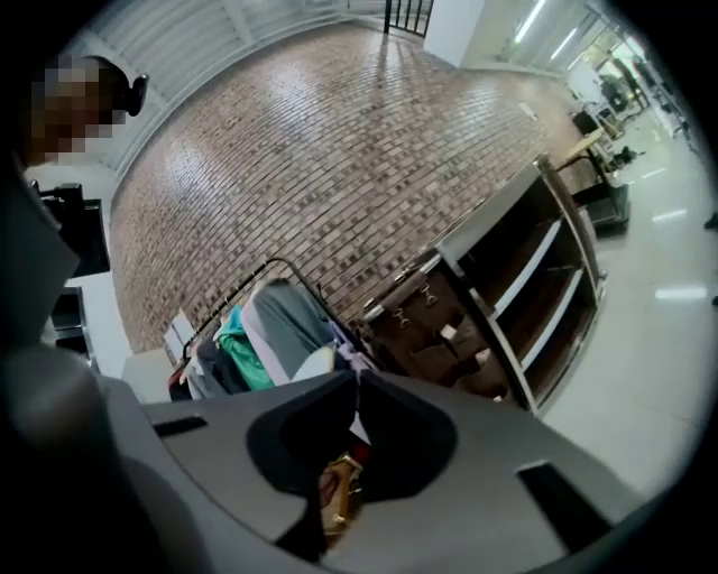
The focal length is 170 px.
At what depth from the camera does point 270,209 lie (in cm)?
99.2

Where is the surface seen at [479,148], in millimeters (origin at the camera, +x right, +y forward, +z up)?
(985, 970, 1092)

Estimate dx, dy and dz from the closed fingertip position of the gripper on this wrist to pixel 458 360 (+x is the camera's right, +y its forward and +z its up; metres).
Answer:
(0.321, 0.350, -0.188)

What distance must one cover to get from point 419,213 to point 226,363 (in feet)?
4.18

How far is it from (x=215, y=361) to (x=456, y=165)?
181.4 cm

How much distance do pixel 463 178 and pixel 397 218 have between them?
2.011 ft

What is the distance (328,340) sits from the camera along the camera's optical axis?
0.71 metres

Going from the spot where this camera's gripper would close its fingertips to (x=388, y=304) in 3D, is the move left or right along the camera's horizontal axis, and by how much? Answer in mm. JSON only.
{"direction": "right", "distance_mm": 93}

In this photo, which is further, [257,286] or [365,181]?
[365,181]

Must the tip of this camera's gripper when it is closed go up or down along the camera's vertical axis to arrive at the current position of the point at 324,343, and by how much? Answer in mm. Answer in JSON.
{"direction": "down", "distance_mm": 201}

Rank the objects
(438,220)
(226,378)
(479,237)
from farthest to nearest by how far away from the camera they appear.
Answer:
(438,220) > (226,378) > (479,237)

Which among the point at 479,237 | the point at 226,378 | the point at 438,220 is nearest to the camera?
the point at 479,237

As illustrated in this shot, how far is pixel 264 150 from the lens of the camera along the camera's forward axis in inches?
39.62

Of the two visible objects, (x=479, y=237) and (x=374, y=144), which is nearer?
(x=479, y=237)

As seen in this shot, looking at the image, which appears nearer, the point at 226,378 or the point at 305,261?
the point at 226,378

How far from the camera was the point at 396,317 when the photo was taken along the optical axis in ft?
1.58

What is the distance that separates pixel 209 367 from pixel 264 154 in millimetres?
1422

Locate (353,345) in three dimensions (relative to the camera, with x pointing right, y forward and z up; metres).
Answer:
(-0.015, 0.674, -0.258)

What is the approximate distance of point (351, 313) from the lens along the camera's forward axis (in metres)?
0.97

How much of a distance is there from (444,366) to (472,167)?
1.36 m

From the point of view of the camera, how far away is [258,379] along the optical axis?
53.4 cm

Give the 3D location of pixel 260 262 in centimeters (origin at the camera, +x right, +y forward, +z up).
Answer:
(-61.3, 98.6, 13.1)

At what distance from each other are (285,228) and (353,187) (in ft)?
1.64

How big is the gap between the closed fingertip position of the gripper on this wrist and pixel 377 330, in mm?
414

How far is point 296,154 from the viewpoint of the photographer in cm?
99.8

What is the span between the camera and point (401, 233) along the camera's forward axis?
0.97 m

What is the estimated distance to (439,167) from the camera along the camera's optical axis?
973 mm
